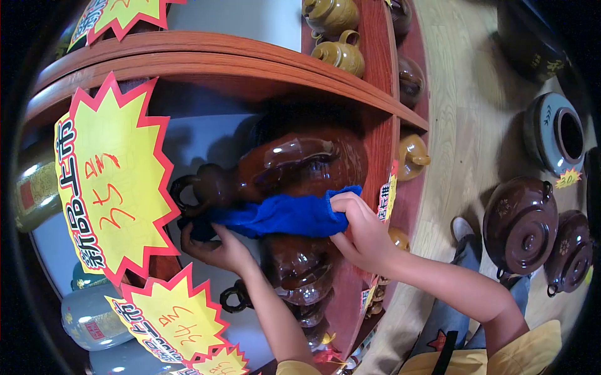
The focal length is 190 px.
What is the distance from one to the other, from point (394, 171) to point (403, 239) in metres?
0.569

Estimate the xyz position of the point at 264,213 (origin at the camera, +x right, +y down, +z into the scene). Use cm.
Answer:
(-6.6, 2.4, 28.4)

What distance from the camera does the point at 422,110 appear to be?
2.292 ft

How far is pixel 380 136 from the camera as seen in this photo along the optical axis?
40.8 cm

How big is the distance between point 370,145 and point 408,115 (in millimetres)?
160

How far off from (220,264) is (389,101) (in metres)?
0.438

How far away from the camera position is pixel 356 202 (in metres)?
0.222

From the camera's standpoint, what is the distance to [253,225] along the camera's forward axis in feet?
0.904

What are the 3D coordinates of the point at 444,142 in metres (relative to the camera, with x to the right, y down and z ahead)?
(0.608, -0.245, 0.680)

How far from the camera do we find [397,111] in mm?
380

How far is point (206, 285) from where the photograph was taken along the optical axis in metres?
0.155

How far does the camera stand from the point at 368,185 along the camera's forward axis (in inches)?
18.26

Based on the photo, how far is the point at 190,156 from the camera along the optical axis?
34.9cm

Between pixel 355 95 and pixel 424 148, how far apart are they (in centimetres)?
57.4

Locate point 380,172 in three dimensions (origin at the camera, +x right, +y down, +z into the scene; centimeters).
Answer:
(17.0, -5.8, 43.2)

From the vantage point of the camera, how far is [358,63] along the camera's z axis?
323mm
